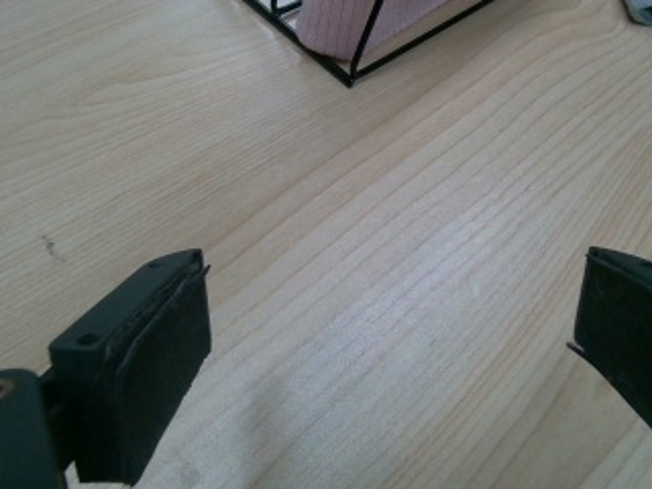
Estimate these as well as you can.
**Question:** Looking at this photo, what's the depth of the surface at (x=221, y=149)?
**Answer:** 193 millimeters

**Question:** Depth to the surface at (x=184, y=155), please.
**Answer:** 191 millimeters

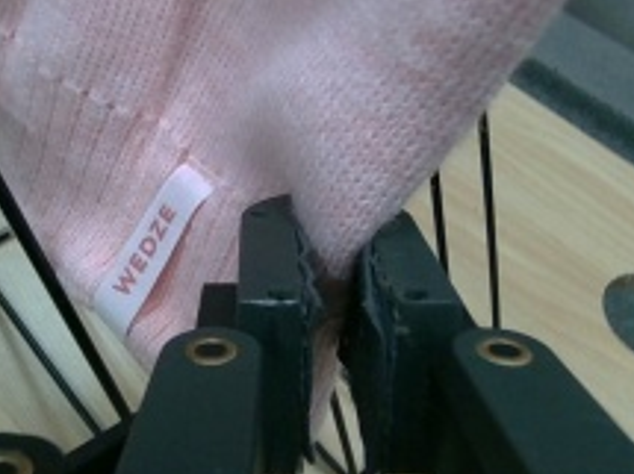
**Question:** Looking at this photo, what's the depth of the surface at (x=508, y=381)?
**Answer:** 65 millimeters

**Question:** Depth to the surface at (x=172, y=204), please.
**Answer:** 133 millimeters

